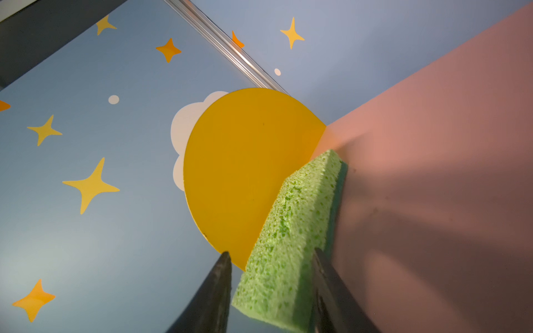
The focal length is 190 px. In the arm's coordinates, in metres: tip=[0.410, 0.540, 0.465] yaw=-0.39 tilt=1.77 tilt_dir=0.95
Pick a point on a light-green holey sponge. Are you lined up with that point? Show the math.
Light-green holey sponge: pixel (290, 219)
Going straight down, the gripper lands at: (296, 283)
Error right in the image ≈ 0.011 m (measured in the arm's xy plane; from this camera angle, the point appears left of the landing spot)
Error up in the image ≈ 0.038 m
Image right, in the arm's axes = (cos(yaw), sin(yaw)) = (cos(-0.39), sin(-0.39)) = (0.925, -0.380)
Image up, in the arm's axes = (-sin(yaw), cos(yaw)) = (0.380, 0.925)
Move = error right × image right + error up × image up = 0.011 × (0.925, -0.380) + 0.038 × (0.380, 0.925) = (0.025, 0.031) m
New position = tip + move = (0.410, 0.540) + (0.025, 0.031) = (0.435, 0.571) m
Distance to move = √(0.025² + 0.031²) = 0.040 m
Lined up (within 0.02 m)? 0.040 ≥ 0.02, so no
